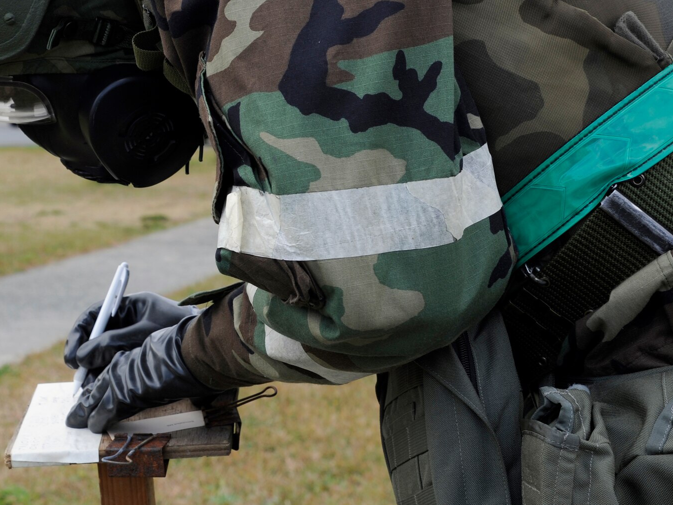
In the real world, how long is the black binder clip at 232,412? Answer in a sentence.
In the real world, the longest dimension of the black binder clip at 232,412 is about 6.6cm.

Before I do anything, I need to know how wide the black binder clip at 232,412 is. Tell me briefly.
Edge to edge, the black binder clip at 232,412 spans 3.6cm.

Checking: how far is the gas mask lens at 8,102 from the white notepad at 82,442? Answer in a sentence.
The gas mask lens at 8,102 and the white notepad at 82,442 sit about 28.9cm from each other.

